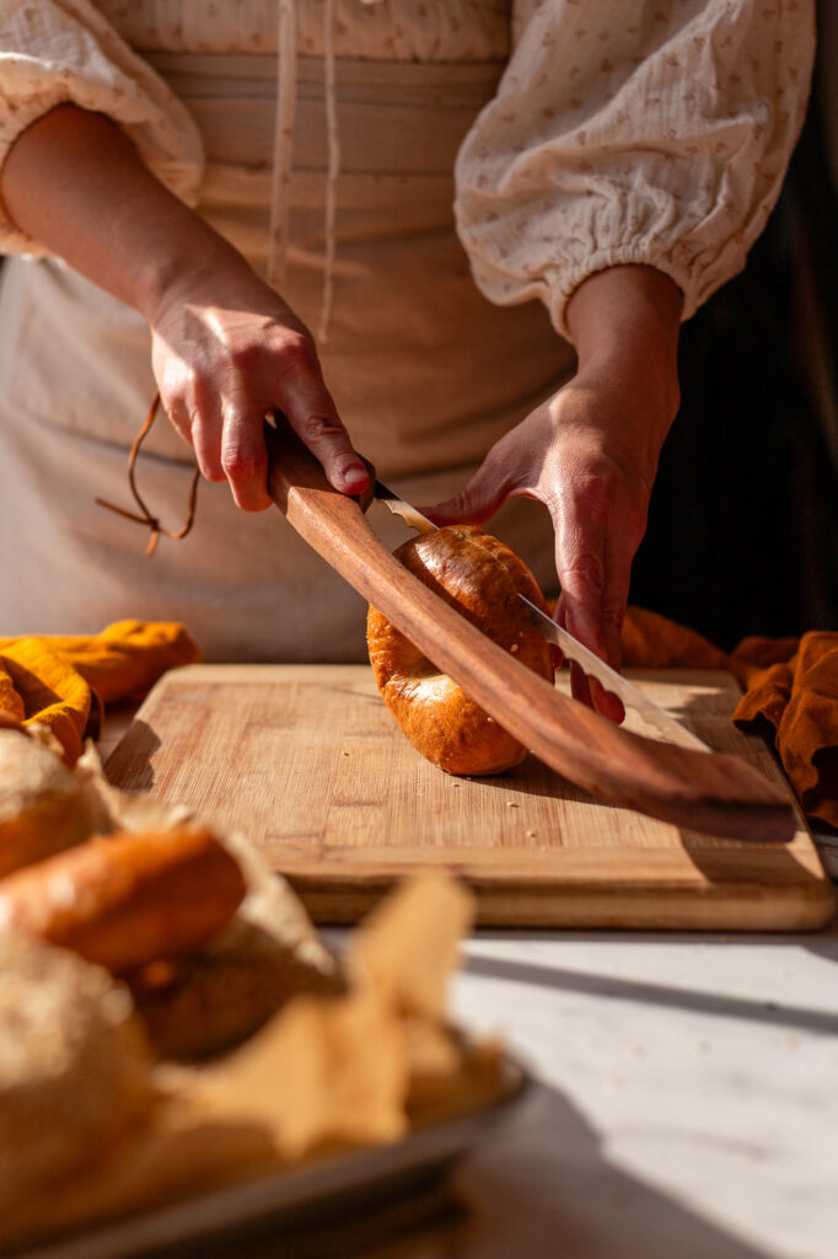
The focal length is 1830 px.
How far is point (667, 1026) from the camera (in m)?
0.641
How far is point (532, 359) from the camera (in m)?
1.170
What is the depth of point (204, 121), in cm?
105.6
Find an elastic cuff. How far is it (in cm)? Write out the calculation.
Location: (616, 261)
Edges: (551, 290), (688, 268)
Size in pixels = √((688 - 551)² + (290 - 268)²) = 139 px
Actual size ≈ 7.4 cm
Depth = focal length · actual size / size in pixels = 1830 · 7.4 / 139 = 97.4 cm
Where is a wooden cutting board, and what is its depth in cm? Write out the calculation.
Location: (460, 826)
Edges: (122, 740), (832, 891)
Size in pixels = √((832 - 122)² + (891 - 740)²) = 726 px
Actual size ≈ 31.4 cm
Depth = focal length · actual size / size in pixels = 1830 · 31.4 / 726 = 79.1 cm
